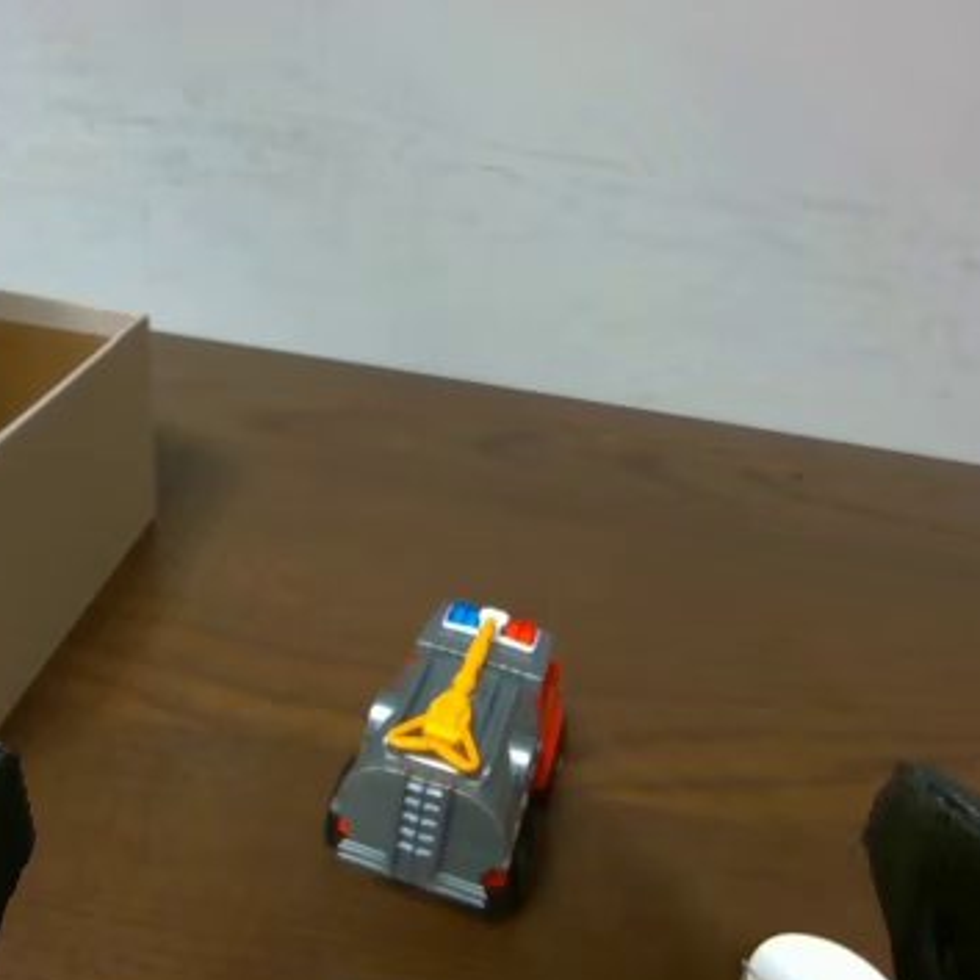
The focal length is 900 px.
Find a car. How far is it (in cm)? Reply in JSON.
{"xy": [452, 773], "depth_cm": 23.8}
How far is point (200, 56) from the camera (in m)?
0.527
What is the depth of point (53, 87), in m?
0.548
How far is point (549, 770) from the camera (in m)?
0.307
